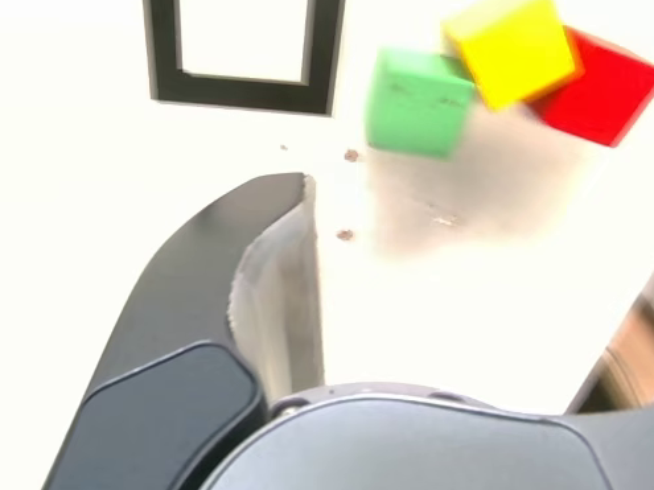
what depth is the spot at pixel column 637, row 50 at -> About 10.4 inches
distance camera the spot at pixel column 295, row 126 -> About 11.1 inches
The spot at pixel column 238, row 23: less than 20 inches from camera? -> Yes
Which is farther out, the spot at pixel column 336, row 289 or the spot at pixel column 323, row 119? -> The spot at pixel column 336, row 289
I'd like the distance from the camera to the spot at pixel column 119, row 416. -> About 2.6 inches
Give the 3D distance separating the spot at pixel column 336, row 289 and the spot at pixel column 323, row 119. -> About 4.9 inches
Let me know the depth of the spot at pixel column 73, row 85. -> About 10.4 inches
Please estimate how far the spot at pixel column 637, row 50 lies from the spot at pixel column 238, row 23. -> About 8.0 inches
